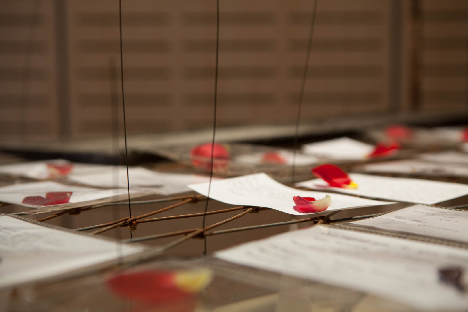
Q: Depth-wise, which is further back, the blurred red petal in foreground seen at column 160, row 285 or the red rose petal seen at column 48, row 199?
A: the red rose petal
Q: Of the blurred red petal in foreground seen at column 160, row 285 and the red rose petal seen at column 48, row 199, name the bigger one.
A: the blurred red petal in foreground
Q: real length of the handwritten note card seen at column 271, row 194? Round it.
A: 19 centimetres
